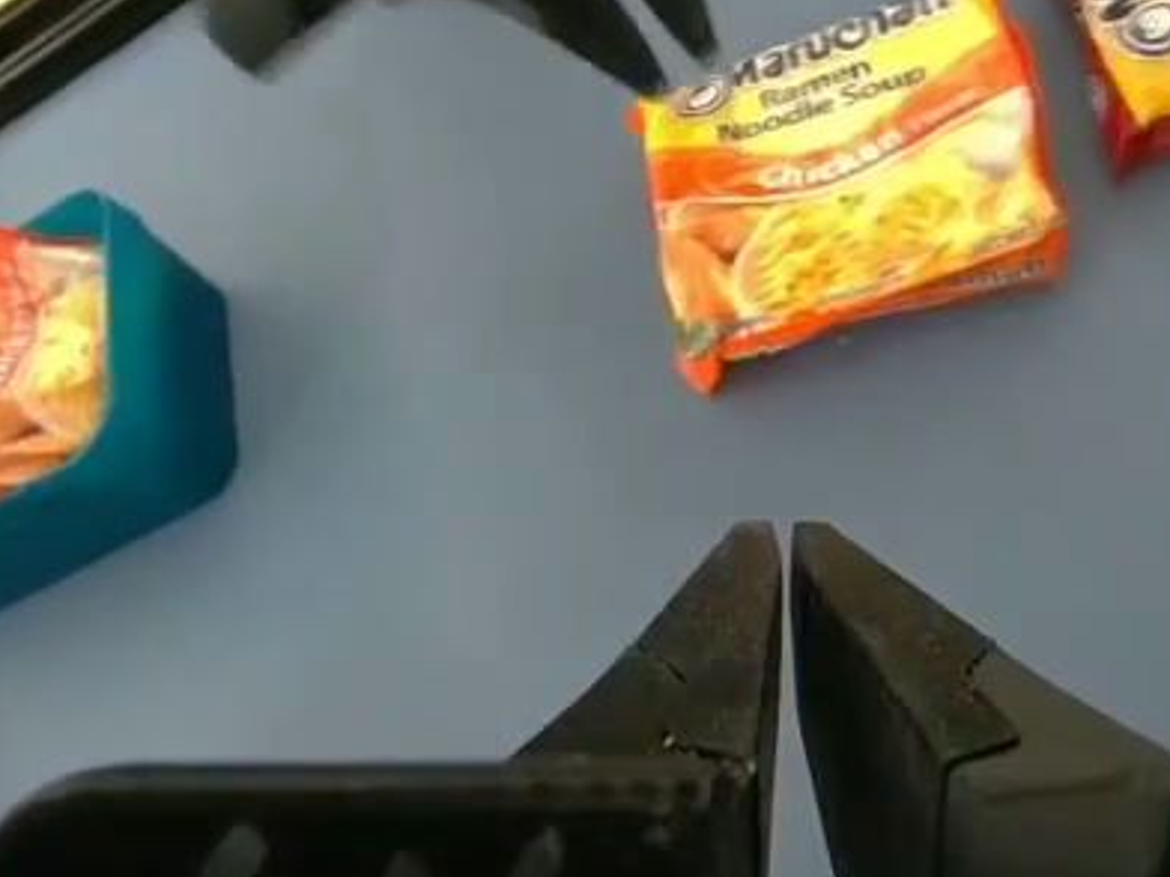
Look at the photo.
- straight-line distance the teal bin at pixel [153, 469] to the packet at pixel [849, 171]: 10.6 in
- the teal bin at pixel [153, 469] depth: 13.8 in
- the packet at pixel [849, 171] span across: 4.7 in
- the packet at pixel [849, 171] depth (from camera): 11.6 in
